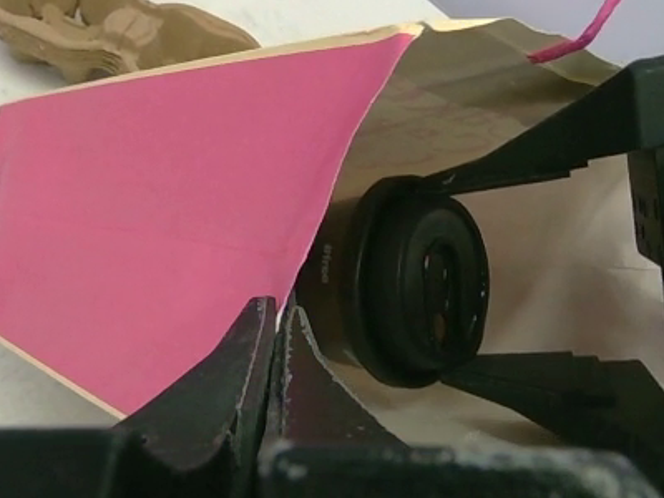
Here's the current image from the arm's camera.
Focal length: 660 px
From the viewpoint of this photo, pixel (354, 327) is 24.9 cm away.
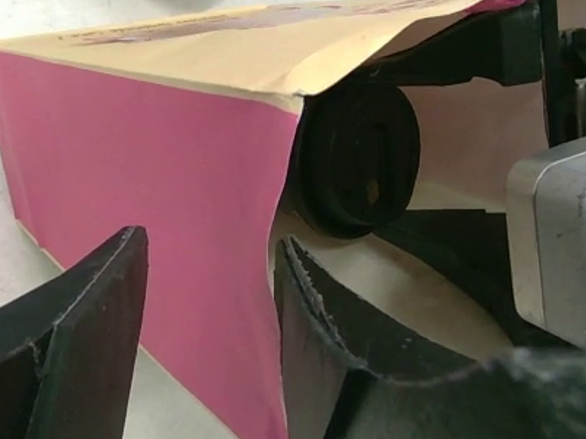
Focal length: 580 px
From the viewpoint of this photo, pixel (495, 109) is 27.5 cm away.
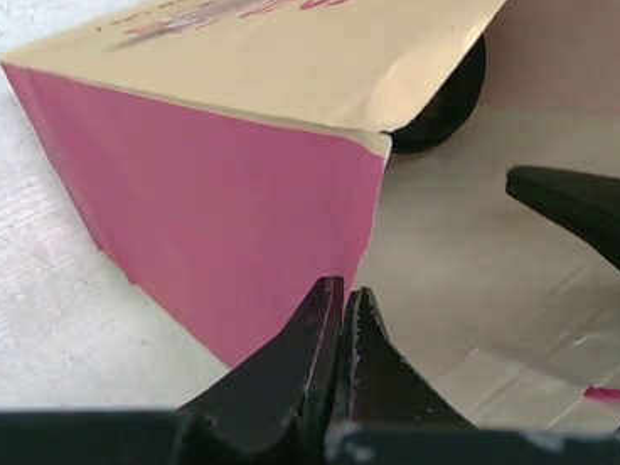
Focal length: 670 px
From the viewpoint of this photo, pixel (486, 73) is 32.8 cm away.
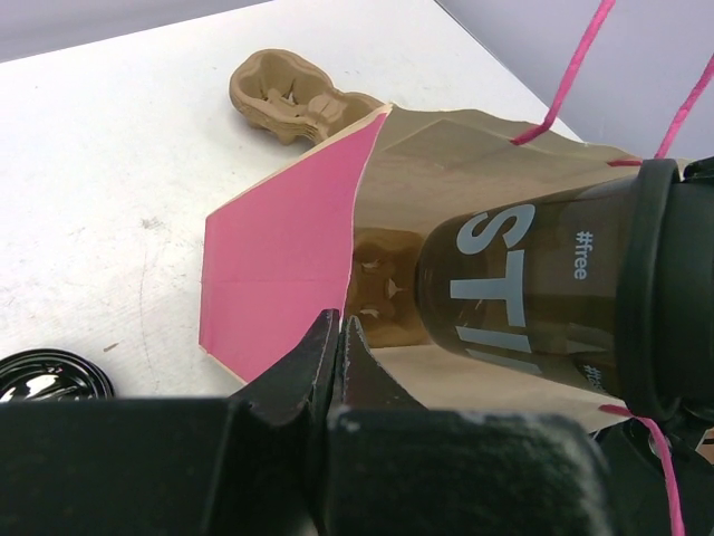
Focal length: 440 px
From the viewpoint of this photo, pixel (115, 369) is 37.2 cm away.
